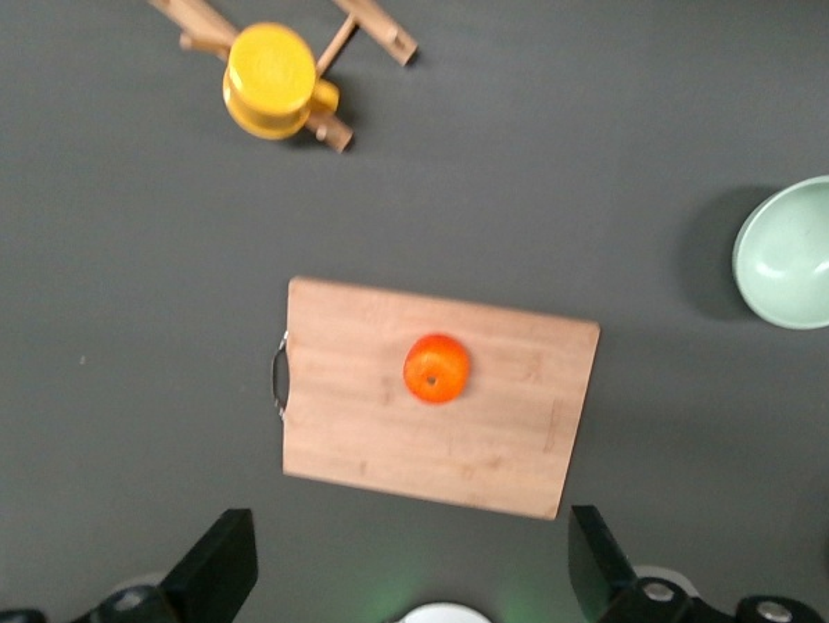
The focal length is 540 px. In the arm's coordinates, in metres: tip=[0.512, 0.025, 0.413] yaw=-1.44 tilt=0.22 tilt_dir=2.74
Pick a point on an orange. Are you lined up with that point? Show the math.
Orange: pixel (438, 364)
Going straight down, the gripper lands at: (481, 288)
Gap right in the picture: about -0.039 m
Gap up in the picture: about -0.062 m
Picture right, in the arm's axes = (cos(yaw), sin(yaw)) = (cos(-1.44), sin(-1.44)) = (0.130, -0.991)
Picture up, in the arm's axes = (-sin(yaw), cos(yaw)) = (0.991, 0.130)
Move = gap right * picture right + gap up * picture up = -0.039 * (0.130, -0.991) + (-0.062) * (0.991, 0.130) = (-0.067, 0.031) m
New position = tip + move = (0.512, 0.025) + (-0.067, 0.031) = (0.445, 0.056) m
Length of the move = sqrt((-0.067)^2 + 0.031^2) = 0.074 m
Lined up (within 0.02 m)? 0.074 >= 0.02, so no
